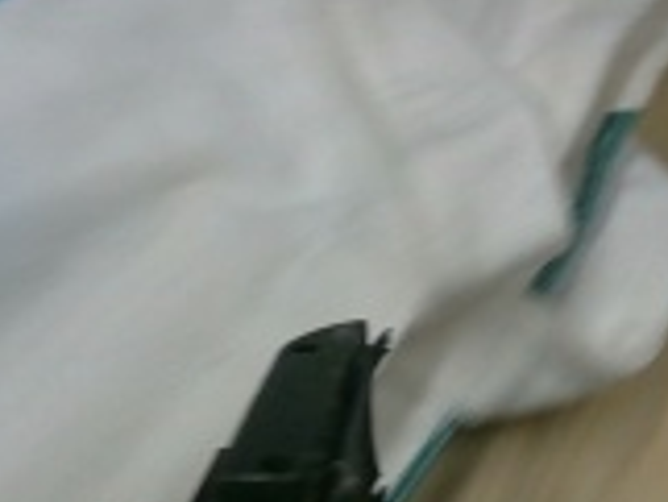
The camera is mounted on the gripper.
the spot at x=363, y=76 observed depth: 0.19m
estimated depth of the spot at x=72, y=267: 0.17m
lens-to-spot at x=425, y=151 distance: 0.17m
spatial distance the spot at x=582, y=416 to the spot at x=425, y=151: 0.06m
Distance (the spot at x=255, y=159, the spot at x=292, y=371): 0.09m
Euclidean distance the spot at x=520, y=321 to the spot at x=72, y=267: 0.08m
depth of the spot at x=255, y=159: 0.18m
depth at the spot at x=582, y=416: 0.15m
